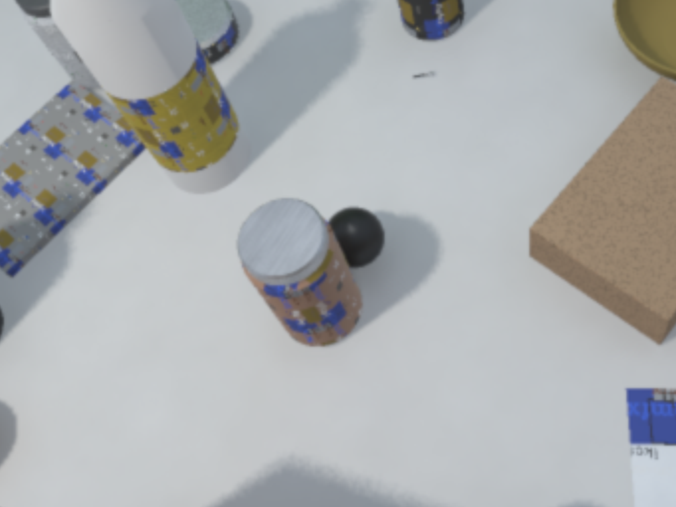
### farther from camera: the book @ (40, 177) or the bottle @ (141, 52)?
book

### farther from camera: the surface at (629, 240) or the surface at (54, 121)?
surface at (54, 121)

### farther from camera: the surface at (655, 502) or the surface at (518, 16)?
surface at (518, 16)

